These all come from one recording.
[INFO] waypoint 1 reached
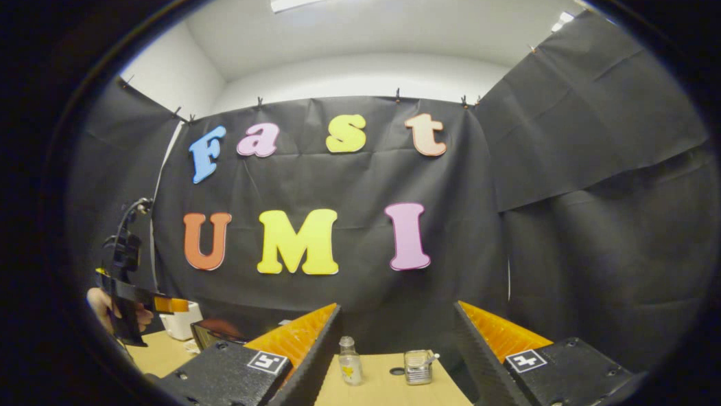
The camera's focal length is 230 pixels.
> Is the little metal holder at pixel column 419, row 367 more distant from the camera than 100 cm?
nope
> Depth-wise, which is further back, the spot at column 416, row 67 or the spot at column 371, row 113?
The spot at column 416, row 67.
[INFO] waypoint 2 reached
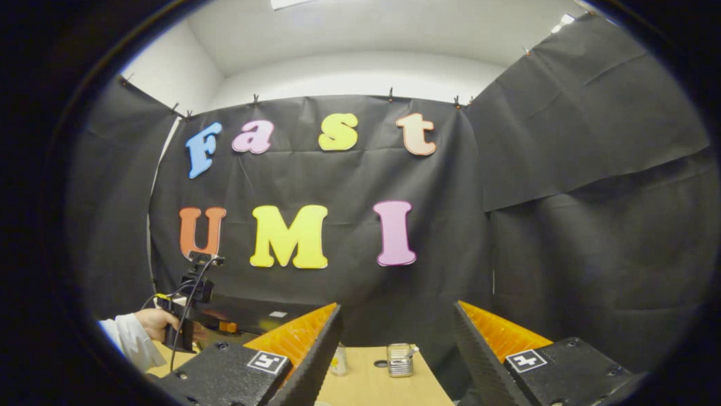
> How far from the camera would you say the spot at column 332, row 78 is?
Maybe 149.0 cm.
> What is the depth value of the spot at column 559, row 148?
Looks like 52.2 cm.
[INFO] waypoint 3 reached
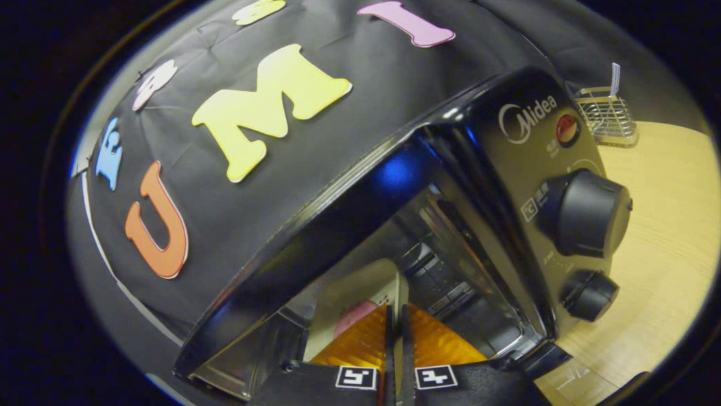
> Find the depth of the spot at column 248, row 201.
Estimated at 46.6 cm.
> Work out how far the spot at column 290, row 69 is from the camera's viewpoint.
Looks like 44.1 cm.
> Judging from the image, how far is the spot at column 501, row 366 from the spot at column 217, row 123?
65.0 cm or so.
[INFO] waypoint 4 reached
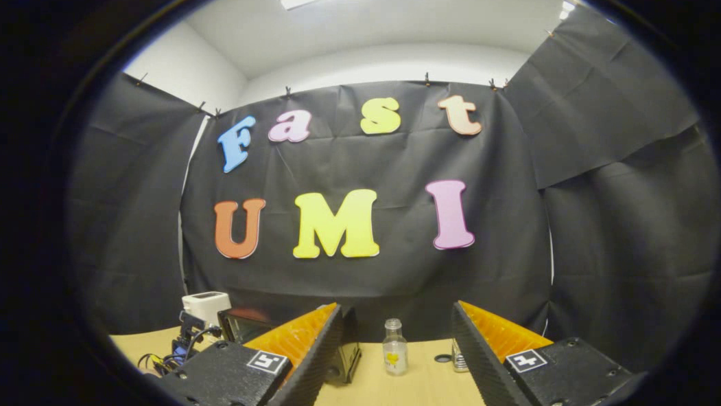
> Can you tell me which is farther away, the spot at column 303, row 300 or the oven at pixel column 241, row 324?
I'd go with the spot at column 303, row 300.
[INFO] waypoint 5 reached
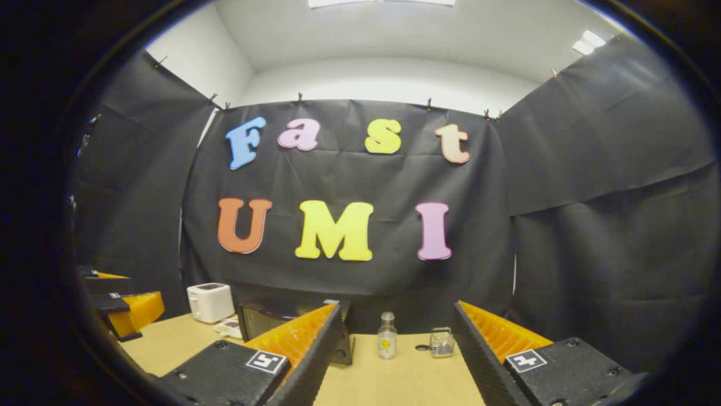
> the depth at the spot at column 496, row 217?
That's 102.8 cm.
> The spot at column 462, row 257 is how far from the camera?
Its depth is about 99.4 cm.
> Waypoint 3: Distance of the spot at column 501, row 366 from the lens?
I'd estimate 4.4 cm.
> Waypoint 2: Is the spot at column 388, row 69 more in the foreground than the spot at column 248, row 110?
nope
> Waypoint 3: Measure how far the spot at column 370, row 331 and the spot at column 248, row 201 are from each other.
That's roughly 46.0 cm.
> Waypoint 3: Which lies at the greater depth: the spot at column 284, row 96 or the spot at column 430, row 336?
The farther one is the spot at column 284, row 96.
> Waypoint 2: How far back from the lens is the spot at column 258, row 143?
Depth: 107.1 cm.
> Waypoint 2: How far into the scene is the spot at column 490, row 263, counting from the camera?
87.9 cm, roughly.
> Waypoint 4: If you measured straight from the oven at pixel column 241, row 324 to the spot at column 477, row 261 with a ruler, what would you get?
~87.6 cm
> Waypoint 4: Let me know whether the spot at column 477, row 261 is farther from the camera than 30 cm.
yep
